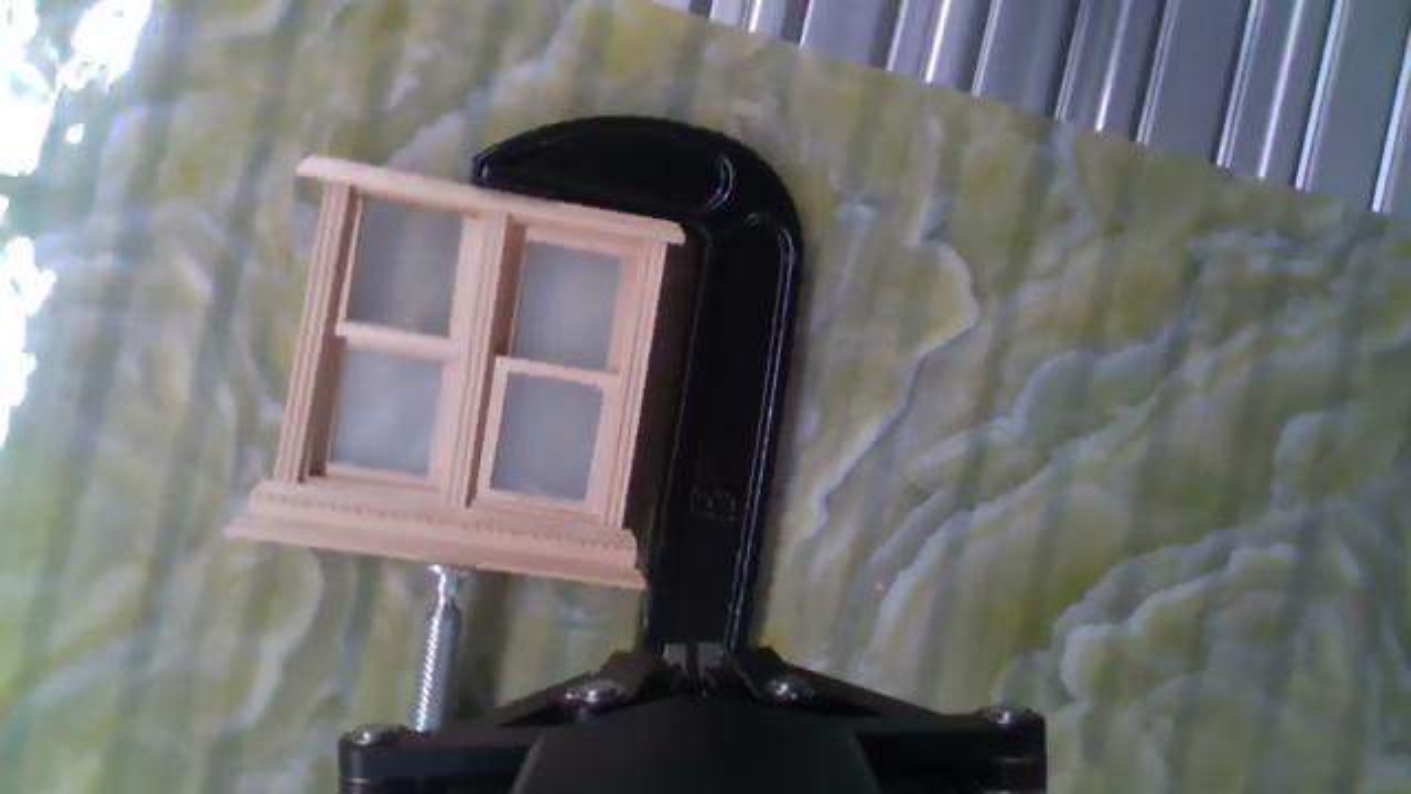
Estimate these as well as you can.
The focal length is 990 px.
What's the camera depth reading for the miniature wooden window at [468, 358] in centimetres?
39.3 cm
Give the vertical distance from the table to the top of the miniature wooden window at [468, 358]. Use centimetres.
2.6 cm
